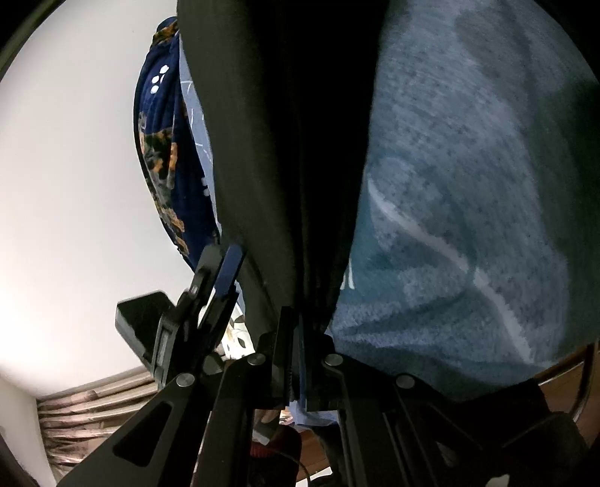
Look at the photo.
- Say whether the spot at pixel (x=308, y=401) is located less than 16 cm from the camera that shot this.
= yes
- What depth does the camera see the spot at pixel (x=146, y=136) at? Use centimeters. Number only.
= 37.6
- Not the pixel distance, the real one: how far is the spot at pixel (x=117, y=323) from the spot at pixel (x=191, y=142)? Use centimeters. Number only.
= 39.4
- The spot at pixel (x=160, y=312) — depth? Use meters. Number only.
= 0.233
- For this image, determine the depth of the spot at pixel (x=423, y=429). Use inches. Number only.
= 1.7
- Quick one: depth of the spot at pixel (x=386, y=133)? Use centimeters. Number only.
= 4.0
